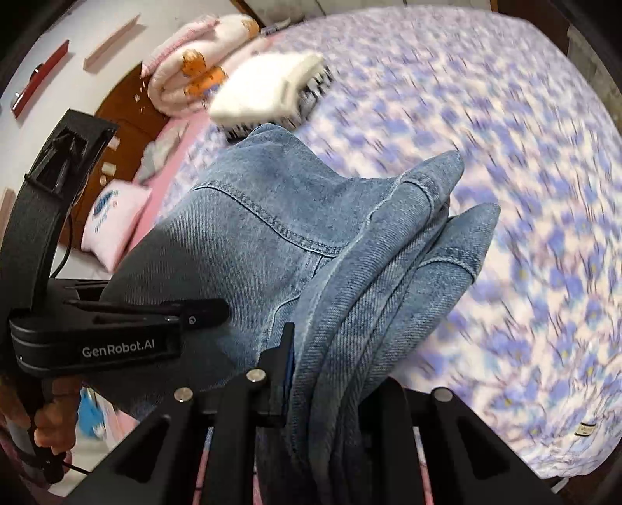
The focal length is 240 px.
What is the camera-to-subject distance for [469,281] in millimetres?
85

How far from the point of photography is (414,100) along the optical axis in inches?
17.45

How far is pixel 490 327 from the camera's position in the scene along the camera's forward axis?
10.83 inches

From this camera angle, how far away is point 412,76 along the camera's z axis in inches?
18.55

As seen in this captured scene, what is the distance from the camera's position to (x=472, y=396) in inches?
9.98

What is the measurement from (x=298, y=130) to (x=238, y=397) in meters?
0.657

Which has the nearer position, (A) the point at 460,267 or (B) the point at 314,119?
(A) the point at 460,267

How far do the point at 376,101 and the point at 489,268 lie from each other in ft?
1.603

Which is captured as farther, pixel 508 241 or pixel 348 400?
pixel 508 241

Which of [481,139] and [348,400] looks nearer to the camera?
[348,400]

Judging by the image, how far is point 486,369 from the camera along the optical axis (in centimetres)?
25.7

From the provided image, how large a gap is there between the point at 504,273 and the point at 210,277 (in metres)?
0.396

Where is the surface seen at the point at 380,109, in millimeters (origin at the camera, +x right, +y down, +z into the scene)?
(171, -393, 481)

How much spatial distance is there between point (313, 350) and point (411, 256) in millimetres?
55

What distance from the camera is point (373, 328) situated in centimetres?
8.2

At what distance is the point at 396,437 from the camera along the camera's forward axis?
0.169 ft

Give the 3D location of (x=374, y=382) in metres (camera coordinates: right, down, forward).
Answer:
(0.023, 0.042, 0.078)
